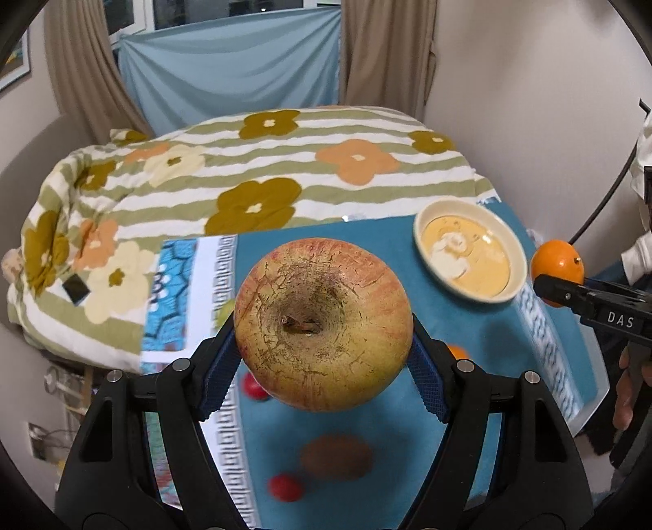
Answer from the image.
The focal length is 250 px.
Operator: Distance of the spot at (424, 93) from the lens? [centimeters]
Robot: ~118.1 centimeters
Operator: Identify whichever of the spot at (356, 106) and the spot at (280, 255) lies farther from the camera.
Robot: the spot at (356, 106)
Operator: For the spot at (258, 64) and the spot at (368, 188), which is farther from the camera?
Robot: the spot at (258, 64)
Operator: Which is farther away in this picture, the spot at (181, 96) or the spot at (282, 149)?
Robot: the spot at (181, 96)
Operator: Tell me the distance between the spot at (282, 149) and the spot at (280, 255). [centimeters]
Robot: ~86.9 centimeters
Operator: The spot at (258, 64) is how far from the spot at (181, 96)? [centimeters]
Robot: ~48.5 centimeters
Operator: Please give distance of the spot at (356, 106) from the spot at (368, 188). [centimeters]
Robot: ~78.5 centimeters
